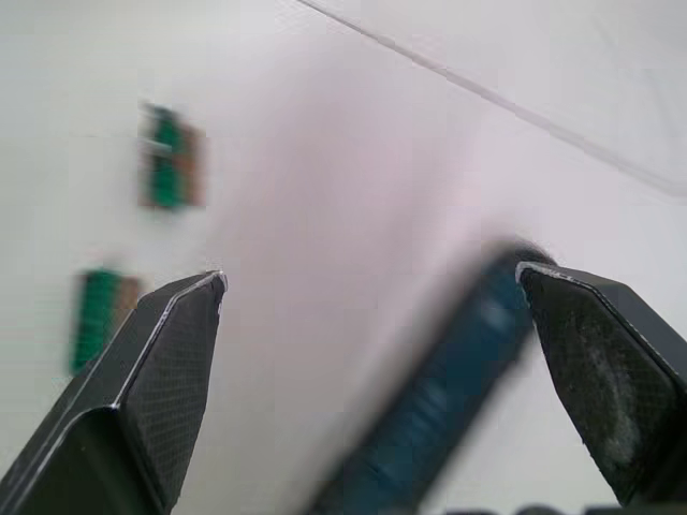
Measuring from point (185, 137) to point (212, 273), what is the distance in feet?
0.348

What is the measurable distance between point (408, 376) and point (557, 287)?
103 mm

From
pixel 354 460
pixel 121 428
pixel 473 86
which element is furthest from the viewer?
pixel 473 86

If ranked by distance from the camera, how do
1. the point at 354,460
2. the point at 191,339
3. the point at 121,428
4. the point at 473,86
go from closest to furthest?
the point at 121,428 → the point at 191,339 → the point at 354,460 → the point at 473,86

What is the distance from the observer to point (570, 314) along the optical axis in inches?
3.15

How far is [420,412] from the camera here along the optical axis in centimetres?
17.3

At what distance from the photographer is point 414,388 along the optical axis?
0.576 feet

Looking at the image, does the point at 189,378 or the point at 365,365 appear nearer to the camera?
the point at 189,378

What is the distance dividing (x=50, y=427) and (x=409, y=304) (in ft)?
0.485

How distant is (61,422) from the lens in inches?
2.12

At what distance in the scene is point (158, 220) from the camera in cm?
17.2

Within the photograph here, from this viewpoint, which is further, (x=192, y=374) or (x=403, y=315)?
(x=403, y=315)

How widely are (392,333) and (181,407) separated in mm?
118

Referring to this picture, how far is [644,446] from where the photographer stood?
62 mm

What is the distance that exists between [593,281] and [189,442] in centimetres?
8.0

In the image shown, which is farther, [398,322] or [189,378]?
[398,322]

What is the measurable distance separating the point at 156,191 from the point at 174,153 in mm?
19

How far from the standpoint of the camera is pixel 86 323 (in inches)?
6.12

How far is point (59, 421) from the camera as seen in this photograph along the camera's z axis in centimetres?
5.4

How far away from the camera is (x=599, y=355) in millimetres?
71

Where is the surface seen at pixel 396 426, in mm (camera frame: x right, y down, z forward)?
(22, 70, 170)

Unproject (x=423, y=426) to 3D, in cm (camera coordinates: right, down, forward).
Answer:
(3.3, 7.0, 17.2)

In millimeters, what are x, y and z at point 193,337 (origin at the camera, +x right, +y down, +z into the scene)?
(-29, 16, 80)
